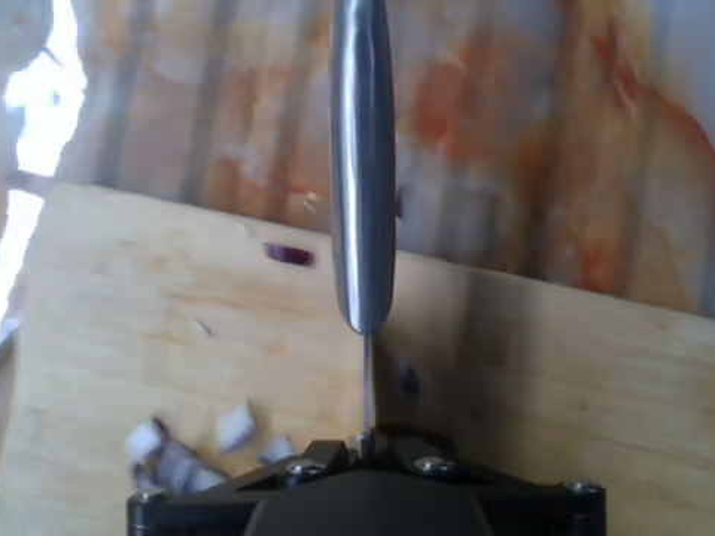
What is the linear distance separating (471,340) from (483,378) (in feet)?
0.056

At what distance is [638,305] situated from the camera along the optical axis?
281 millimetres

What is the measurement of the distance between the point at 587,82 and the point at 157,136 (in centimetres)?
19.9

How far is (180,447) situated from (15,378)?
78mm

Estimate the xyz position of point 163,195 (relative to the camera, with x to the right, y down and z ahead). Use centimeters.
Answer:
(-8.9, -3.3, 31.3)

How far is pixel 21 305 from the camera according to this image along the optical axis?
296mm

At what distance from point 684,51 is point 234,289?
22.8 cm

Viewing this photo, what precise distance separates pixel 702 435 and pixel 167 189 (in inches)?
10.07

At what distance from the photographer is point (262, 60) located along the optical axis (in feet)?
1.028

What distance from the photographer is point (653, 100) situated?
300 millimetres

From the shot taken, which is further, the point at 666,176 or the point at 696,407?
the point at 666,176

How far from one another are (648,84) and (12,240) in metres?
0.299

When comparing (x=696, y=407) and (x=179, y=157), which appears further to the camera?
(x=179, y=157)

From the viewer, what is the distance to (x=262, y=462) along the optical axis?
286mm

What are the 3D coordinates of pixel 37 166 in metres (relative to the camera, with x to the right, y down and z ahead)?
(-0.147, -0.047, 0.317)

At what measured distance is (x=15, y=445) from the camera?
29.3cm

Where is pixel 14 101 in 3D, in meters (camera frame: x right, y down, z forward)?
(-0.160, -0.077, 0.320)

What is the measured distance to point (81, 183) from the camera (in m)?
0.315

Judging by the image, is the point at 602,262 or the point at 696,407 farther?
the point at 602,262

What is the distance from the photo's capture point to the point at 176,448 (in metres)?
0.286

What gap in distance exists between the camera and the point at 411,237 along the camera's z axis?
0.304m
